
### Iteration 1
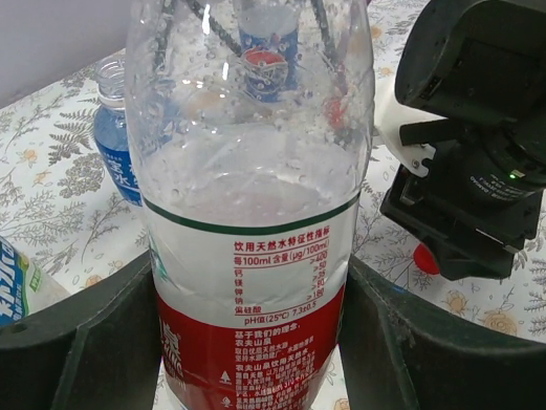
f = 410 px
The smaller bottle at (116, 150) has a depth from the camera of 269 mm.
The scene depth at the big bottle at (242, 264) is 80 mm.
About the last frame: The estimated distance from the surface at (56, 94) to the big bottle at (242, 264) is 570 mm.
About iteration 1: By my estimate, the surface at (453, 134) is 272 mm from the camera.

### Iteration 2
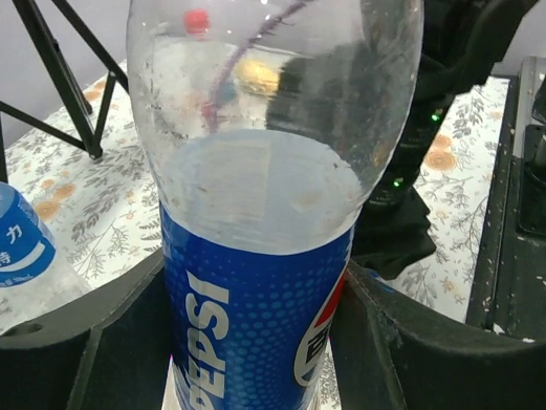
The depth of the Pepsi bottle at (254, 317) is 97 mm.
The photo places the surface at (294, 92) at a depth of 74 mm.
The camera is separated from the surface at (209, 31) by 70 mm.
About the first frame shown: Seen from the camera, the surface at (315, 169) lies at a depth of 77 mm.
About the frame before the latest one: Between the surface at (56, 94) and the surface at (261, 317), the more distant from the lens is the surface at (56, 94).

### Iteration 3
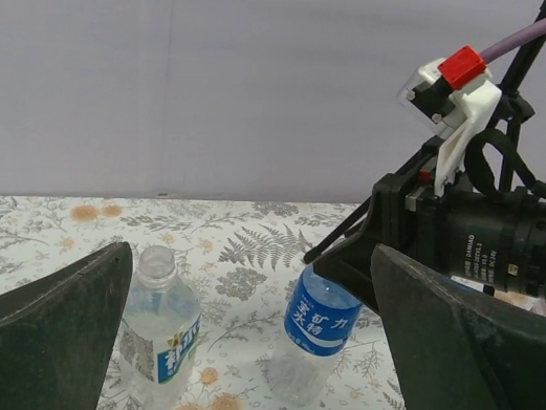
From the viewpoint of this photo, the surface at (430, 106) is 238 mm away.
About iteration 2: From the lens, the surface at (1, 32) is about 618 mm away.
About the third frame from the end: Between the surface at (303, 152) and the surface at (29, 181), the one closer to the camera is the surface at (303, 152).
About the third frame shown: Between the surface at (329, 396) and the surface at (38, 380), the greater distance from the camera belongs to the surface at (329, 396).
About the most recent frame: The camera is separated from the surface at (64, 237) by 566 mm.
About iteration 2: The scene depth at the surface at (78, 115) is 548 mm.
